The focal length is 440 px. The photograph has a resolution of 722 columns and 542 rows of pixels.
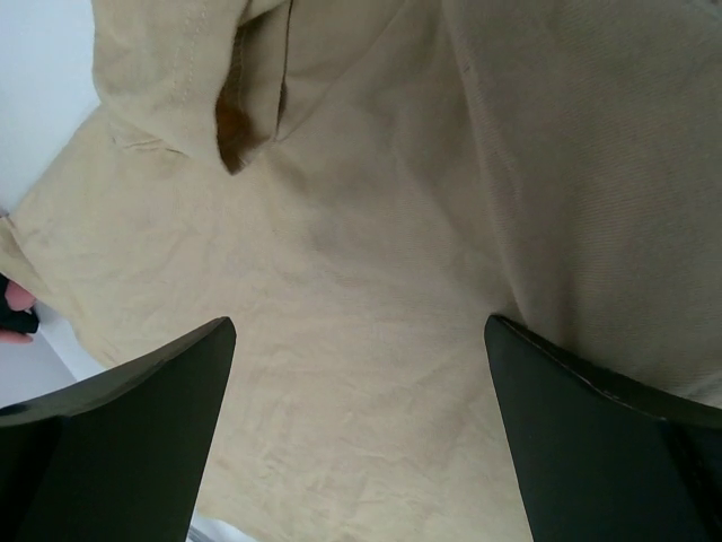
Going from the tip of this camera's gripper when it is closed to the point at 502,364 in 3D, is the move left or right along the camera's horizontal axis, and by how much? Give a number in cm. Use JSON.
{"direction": "right", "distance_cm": 4.5}

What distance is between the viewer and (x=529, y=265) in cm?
12.0

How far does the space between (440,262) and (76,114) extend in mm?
241

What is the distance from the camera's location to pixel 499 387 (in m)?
0.139

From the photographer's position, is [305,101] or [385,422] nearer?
[305,101]

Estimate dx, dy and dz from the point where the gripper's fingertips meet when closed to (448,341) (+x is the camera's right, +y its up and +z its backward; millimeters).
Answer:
(34, -7, -17)

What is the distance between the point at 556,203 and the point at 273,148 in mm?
106

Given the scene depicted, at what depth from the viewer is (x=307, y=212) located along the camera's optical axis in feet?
0.575

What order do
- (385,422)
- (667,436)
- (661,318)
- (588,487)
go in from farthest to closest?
1. (385,422)
2. (661,318)
3. (588,487)
4. (667,436)

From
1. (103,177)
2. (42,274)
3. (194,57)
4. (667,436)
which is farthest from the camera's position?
(42,274)

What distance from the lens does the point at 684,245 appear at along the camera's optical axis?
0.097m

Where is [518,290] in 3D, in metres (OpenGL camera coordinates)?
(0.044, -0.004, -0.125)

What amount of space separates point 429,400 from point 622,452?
0.119 meters

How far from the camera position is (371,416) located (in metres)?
0.220

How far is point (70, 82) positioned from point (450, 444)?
0.275m

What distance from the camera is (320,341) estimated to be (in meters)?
0.216

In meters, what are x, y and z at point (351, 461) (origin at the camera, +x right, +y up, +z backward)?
(-0.006, -0.107, -0.255)

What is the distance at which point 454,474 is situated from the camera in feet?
0.658

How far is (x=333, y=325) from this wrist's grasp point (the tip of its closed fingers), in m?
0.056

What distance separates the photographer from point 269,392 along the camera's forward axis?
0.277m

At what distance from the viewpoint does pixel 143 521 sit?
0.298 ft

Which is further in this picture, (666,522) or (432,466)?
(432,466)

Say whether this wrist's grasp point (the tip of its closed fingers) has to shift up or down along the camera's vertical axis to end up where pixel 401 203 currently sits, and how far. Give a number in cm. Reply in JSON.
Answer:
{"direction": "up", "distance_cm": 4.2}

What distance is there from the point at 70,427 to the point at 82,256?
0.345 metres

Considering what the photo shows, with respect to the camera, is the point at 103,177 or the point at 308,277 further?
the point at 103,177

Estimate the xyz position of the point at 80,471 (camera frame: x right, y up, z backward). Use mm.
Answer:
(-46, -32, -71)

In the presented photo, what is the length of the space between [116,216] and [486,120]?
257 millimetres
